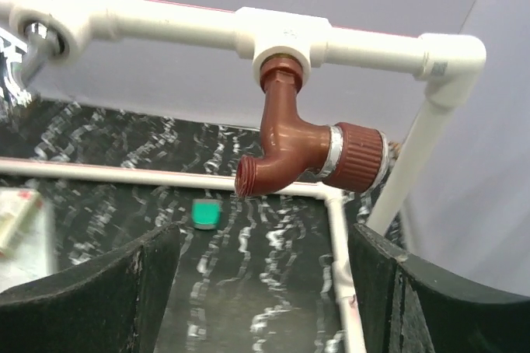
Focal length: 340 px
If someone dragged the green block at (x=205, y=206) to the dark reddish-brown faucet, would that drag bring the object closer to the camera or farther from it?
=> Closer
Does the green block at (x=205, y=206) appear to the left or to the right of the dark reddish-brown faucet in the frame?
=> Left
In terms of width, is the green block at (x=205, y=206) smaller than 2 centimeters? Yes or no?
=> No
